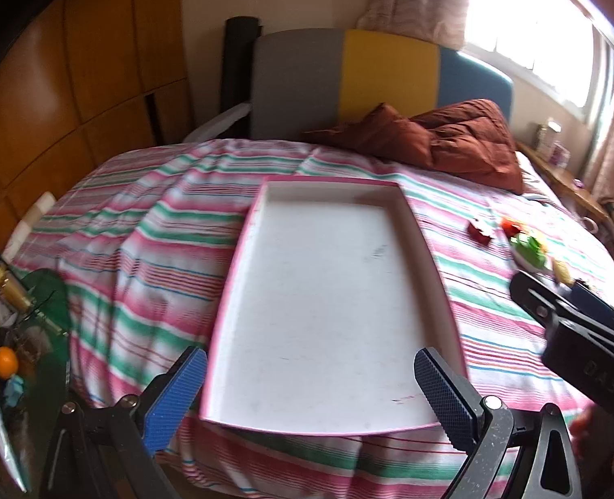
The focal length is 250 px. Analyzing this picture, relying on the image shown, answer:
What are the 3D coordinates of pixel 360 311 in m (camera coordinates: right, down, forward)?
(0.048, 0.055, 0.213)

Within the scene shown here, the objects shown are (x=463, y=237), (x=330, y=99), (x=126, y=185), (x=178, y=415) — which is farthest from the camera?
(x=330, y=99)

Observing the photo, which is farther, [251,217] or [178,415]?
[251,217]

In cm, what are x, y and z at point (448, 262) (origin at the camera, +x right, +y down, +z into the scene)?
(16.6, 1.2, 25.9)

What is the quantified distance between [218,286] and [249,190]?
17.9 centimetres

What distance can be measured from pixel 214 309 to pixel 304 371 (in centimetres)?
10.4

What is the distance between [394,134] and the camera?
403mm

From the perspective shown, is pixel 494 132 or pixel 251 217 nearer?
pixel 251 217

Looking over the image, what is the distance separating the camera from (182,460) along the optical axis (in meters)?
0.117

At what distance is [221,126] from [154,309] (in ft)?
2.481

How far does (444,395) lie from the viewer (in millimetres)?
71

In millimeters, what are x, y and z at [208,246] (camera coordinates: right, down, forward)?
(-117, -6, 282)

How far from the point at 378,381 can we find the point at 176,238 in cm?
28.6

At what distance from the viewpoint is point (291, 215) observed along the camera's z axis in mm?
309

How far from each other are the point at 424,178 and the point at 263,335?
0.385 metres

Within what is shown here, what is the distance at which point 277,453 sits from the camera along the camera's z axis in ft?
0.419

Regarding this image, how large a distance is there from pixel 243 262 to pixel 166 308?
3.73 inches

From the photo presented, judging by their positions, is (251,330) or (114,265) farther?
(114,265)

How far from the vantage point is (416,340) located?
190 mm

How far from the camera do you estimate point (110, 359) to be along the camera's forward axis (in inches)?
6.50

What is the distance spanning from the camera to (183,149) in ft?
1.712

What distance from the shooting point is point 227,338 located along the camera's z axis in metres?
0.188

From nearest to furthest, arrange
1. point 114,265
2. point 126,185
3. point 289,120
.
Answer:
point 114,265 → point 126,185 → point 289,120
